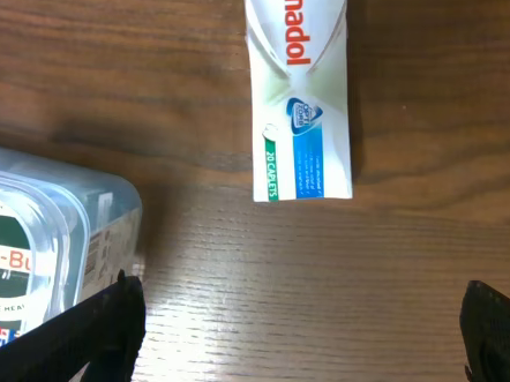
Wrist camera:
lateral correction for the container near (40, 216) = left
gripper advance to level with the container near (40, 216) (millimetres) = 61
